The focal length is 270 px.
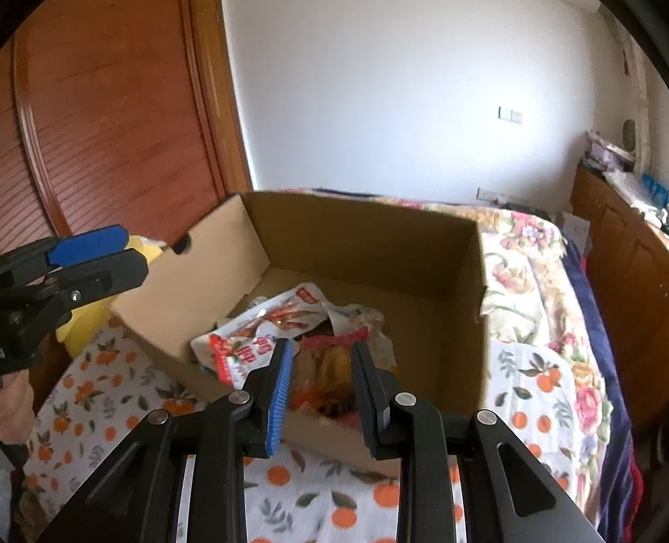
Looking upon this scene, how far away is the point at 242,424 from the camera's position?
66 millimetres

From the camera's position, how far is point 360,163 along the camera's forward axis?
1.83 m

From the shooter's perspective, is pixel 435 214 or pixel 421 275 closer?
pixel 435 214

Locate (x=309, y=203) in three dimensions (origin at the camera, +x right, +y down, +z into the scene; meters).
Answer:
(-0.029, -0.081, 0.317)

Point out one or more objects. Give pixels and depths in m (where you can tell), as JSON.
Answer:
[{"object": "open cardboard box", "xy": [372, 245], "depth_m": 0.319}, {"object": "floral quilt", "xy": [526, 249], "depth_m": 0.825}, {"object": "orange-print cloth", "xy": [107, 403], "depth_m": 0.221}, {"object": "wooden wardrobe", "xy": [107, 117]}]

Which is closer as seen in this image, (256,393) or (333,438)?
(256,393)

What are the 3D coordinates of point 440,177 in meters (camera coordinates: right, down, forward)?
(0.737, -0.649, 1.700)

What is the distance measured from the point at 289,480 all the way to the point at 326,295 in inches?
9.16

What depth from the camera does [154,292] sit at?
0.23 metres

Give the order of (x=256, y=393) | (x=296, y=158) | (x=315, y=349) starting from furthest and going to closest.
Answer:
(x=296, y=158) → (x=315, y=349) → (x=256, y=393)

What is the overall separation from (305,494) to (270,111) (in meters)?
2.14

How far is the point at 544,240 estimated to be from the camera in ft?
2.76

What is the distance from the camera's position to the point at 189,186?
2.966 ft

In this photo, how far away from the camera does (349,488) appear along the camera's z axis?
0.17m

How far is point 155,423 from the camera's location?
55 mm

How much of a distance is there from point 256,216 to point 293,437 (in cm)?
28.3

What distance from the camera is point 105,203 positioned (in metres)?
0.57

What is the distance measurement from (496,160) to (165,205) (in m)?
1.89
